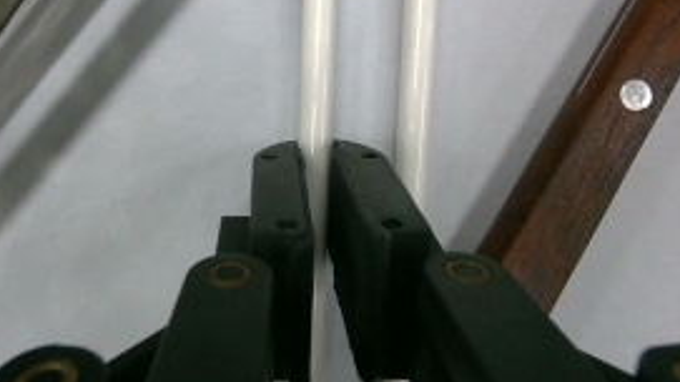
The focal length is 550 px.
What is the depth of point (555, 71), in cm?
11.1
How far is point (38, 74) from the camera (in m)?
0.110
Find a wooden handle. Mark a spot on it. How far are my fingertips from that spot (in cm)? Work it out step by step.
Where the fingertips would meet: at (317, 185), depth ≈ 11.4 cm
Wooden handle: at (543, 229), depth ≈ 10.1 cm
Ahead = object depth - fingertip depth = 10.1 - 11.4 = -1.3 cm
Right of the fingertips ≈ 4.1 cm
Down from the fingertips ≈ 0.8 cm
Distance = √(ahead² + right² + down²) = √((-1.3)² + 4.1² + 0.8²) = 4.4 cm
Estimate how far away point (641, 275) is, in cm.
11.0
